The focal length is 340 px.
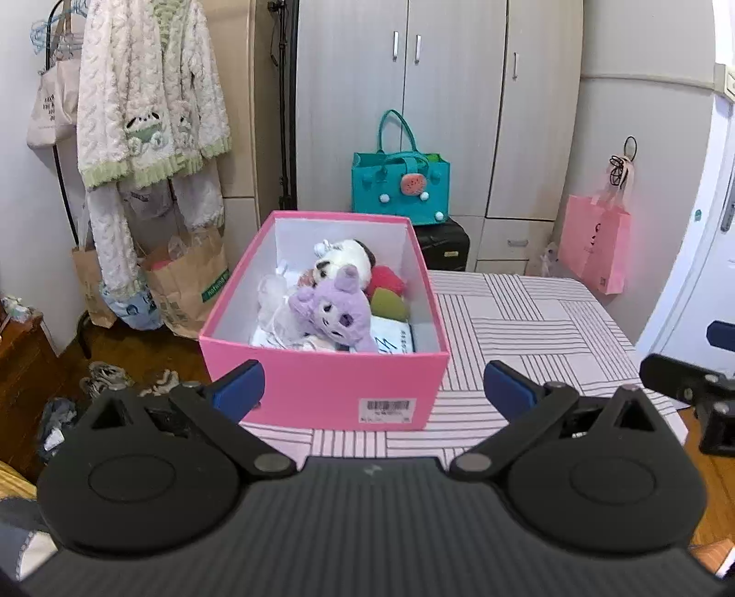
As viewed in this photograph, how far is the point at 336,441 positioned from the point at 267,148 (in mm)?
1200

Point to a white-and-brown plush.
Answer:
[342, 262]

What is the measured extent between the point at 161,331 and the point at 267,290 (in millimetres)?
1258

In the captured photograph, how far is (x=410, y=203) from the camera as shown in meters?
1.013

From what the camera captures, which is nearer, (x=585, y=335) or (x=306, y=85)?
(x=585, y=335)

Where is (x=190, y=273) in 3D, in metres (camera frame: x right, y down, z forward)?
(-0.588, -0.034, 1.013)

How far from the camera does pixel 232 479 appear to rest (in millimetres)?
50

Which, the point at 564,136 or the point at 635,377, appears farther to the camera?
the point at 564,136

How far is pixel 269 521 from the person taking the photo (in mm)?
41

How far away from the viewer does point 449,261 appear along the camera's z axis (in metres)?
1.080

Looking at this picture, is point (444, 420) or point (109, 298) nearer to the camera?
point (444, 420)

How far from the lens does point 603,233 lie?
90.7 cm

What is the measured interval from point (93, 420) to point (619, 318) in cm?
121.1

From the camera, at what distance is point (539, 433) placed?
0.217 feet

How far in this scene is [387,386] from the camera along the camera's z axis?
0.274 m

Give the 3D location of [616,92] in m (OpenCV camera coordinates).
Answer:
(0.858, -0.669, 0.820)

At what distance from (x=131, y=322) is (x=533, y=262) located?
1.655 m

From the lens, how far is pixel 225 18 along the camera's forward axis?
0.846 m

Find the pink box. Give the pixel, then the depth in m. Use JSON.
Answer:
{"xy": [321, 391], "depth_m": 0.276}

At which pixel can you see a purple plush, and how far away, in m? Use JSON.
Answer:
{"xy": [337, 312], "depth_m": 0.345}
